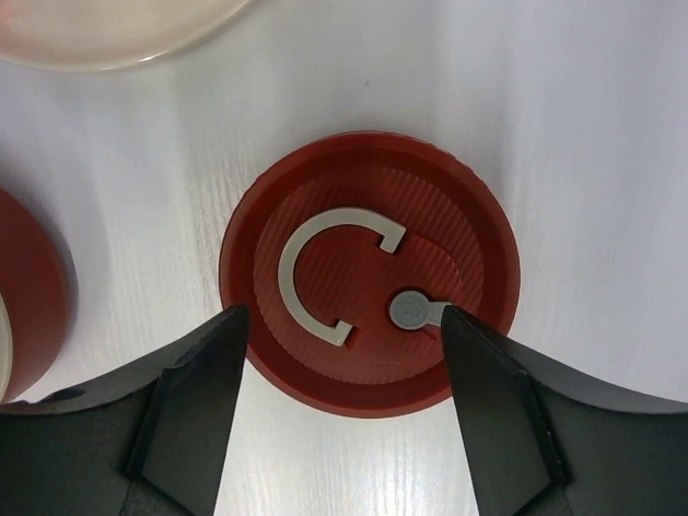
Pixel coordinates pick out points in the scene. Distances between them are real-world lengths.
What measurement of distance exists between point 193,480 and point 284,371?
0.265 feet

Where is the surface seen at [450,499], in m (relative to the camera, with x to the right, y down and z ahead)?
(0.052, 0.118, 0.207)

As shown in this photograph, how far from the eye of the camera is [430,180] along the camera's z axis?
0.513 ft

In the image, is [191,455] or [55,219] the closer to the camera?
[191,455]

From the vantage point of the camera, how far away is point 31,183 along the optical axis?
177mm

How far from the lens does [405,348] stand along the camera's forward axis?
175 millimetres

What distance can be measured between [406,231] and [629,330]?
10.7cm

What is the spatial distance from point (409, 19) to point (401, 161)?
1.98 inches

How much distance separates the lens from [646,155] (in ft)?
0.52

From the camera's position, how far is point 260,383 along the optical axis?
19.6 centimetres

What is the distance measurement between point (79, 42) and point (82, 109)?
0.03 meters

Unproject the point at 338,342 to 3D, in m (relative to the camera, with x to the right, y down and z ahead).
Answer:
(-0.002, 0.035, 0.175)

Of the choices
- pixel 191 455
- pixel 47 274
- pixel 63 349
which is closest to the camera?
pixel 191 455

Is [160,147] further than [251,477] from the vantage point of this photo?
No

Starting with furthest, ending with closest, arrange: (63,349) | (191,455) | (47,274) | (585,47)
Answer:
(63,349) → (47,274) → (585,47) → (191,455)

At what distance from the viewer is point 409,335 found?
0.567 ft

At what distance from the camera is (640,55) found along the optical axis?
0.15 meters

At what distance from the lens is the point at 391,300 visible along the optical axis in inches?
6.66

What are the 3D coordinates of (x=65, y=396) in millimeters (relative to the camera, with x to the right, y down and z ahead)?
(-49, 24, 75)

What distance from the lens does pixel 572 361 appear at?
183 millimetres

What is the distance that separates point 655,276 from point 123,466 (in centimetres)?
19.4

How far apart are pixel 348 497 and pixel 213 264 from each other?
133mm

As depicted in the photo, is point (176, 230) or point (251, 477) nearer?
point (176, 230)
